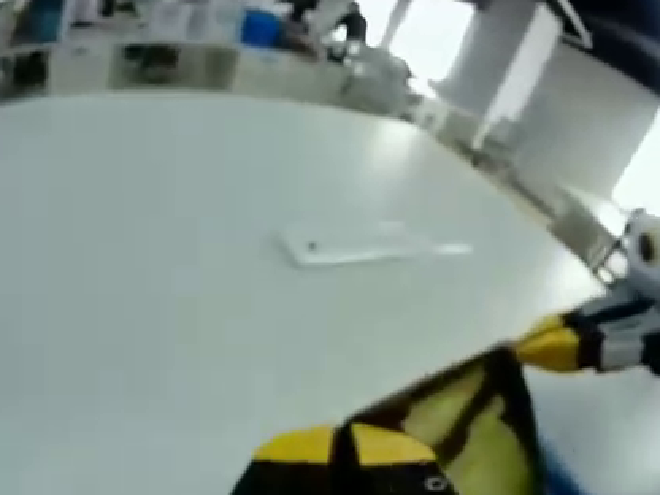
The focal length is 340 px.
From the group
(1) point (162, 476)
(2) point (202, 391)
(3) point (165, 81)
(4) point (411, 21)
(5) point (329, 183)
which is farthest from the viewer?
(4) point (411, 21)

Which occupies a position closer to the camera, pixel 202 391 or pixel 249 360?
pixel 202 391

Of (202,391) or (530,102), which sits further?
(530,102)

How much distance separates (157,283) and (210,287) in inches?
1.75

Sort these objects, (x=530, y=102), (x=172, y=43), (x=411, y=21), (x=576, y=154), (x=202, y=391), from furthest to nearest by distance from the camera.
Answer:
(x=411, y=21) > (x=530, y=102) > (x=576, y=154) > (x=172, y=43) > (x=202, y=391)

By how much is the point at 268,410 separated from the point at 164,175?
31.0cm

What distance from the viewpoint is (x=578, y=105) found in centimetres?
344.4

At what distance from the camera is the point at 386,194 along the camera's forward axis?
52.4 cm

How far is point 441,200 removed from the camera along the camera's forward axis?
0.59 metres

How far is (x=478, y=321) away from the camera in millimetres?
345

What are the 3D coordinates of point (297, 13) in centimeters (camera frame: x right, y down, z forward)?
(-48.6, -339.1, 400.7)

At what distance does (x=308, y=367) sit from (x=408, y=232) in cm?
26.9

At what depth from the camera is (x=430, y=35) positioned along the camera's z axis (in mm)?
4434

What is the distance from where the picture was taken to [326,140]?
640mm

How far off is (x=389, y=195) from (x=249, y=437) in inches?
16.54

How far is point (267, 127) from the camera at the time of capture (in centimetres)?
60.2

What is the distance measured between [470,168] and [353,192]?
555 mm

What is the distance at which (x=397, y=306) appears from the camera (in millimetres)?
319

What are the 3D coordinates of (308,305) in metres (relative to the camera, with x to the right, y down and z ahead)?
(-0.018, 0.049, 0.284)

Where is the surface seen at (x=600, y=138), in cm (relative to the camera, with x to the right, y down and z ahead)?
(357.3, -158.9, 328.4)

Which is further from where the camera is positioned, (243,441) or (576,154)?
(576,154)

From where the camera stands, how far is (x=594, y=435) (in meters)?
0.25

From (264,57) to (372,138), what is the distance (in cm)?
153.0
